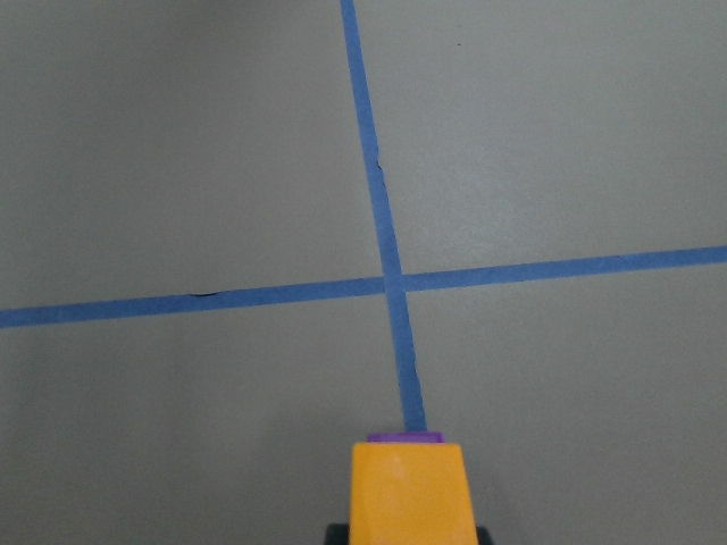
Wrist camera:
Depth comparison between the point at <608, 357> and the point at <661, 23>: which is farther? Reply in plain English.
Of the point at <608, 357> and the point at <661, 23>, the more remote from the camera is the point at <661, 23>.
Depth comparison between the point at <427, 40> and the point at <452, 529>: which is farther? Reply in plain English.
Of the point at <427, 40> and the point at <452, 529>, the more remote from the camera is the point at <427, 40>.
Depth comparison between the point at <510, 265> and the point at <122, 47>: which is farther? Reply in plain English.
Of the point at <510, 265> and the point at <122, 47>, the more remote from the camera is the point at <122, 47>.
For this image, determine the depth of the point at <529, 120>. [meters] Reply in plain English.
Measured from the camera, the point at <529, 120> is 0.329 m away.
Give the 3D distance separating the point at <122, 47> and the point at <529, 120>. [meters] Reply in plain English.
The Euclidean distance from the point at <122, 47> to the point at <529, 120> measures 0.283 m.
